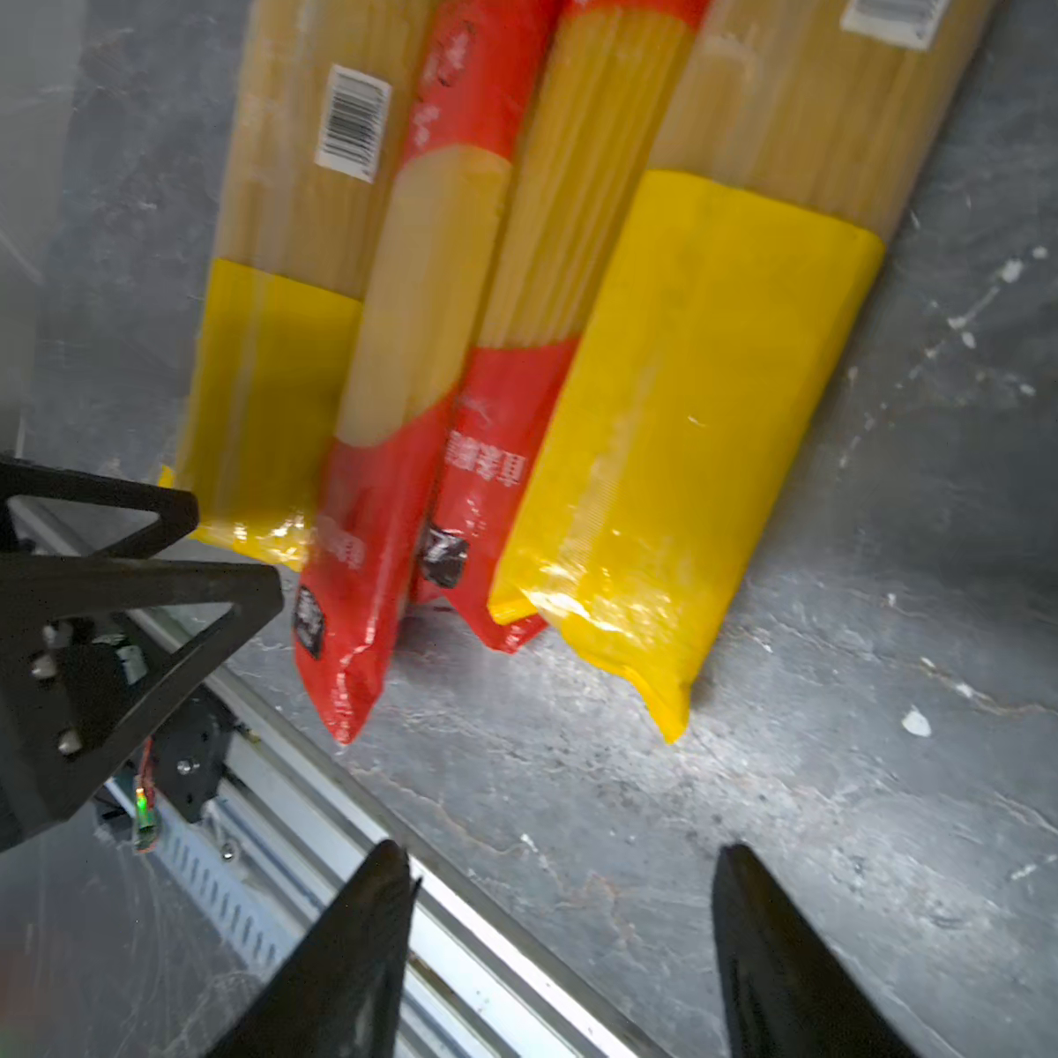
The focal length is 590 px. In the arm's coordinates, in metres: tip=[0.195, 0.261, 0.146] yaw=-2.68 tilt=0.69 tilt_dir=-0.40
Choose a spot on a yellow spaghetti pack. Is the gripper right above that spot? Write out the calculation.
Yellow spaghetti pack: pixel (814, 90)
Spot straight below the gripper: (748, 697)
Offset right in the image ≈ 0.028 m
Offset up in the image ≈ 0.175 m
Image right, in the arm's axes = (cos(yaw), sin(yaw)) = (cos(-2.68), sin(-2.68)) = (-0.895, -0.445)
Image up, in the arm's axes = (-sin(yaw), cos(yaw)) = (0.445, -0.895)
Move = offset right × image right + offset up × image up = 0.028 × (-0.895, -0.445) + 0.175 × (0.445, -0.895) = (0.053, -0.169) m
Goal = tip + move = (0.195, 0.261) + (0.053, -0.169) = (0.248, 0.092) m
Distance to move = √(0.053² + (-0.169)²) = 0.177 m
Lined up (within 0.02 m)? 0.177 ≥ 0.02, so no
